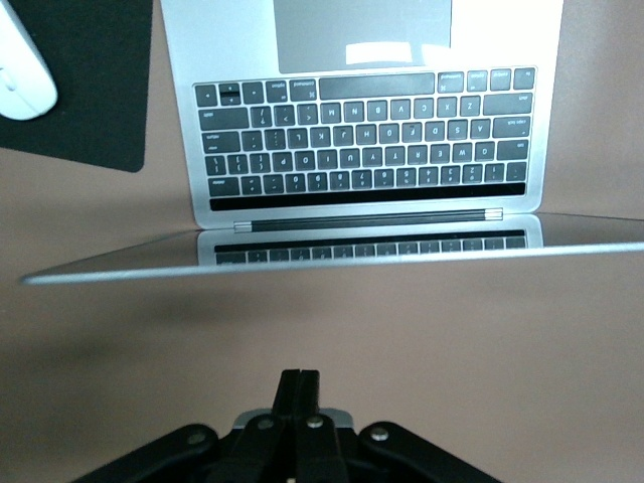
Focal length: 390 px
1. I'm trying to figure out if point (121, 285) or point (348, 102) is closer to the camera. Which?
Point (348, 102).
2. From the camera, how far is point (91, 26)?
Approx. 0.301 m.
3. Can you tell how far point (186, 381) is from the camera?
Approx. 0.396 m.
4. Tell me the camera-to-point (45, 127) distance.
Approx. 0.322 m.
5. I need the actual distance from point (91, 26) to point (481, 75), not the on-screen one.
Approx. 0.309 m.
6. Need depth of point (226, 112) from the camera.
Approx. 0.314 m.
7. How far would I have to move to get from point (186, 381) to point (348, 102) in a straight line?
Approx. 0.312 m.
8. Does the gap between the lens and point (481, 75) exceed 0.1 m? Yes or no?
Yes.
